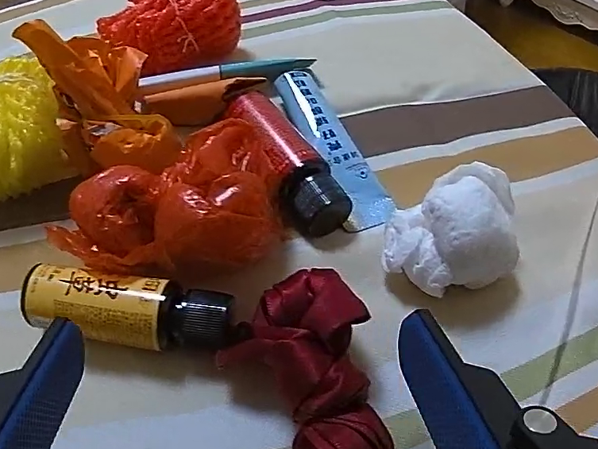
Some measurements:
1. In a swap of the blue tube and the white crumpled tissue wad, is the white crumpled tissue wad's trip across the image toward the left or right?
left
2. An instruction says 'move ___ from the white crumpled tissue wad to reach the blue tube' in the camera's view. Which word would make it wrong, right or left?
right
3. If this were one lens of a stereo pair, which would show the smaller disparity between left and right images: the blue tube or the white crumpled tissue wad?
the blue tube
